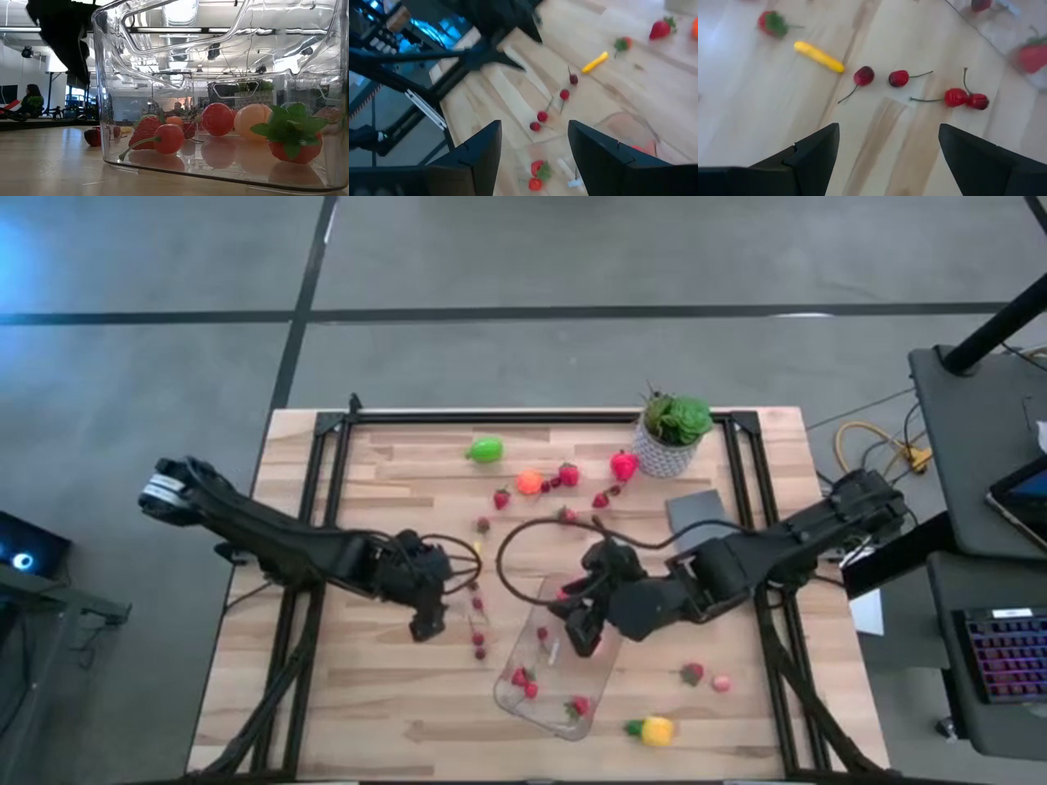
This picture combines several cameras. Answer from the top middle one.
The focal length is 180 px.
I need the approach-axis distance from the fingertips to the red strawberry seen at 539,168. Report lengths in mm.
163 mm

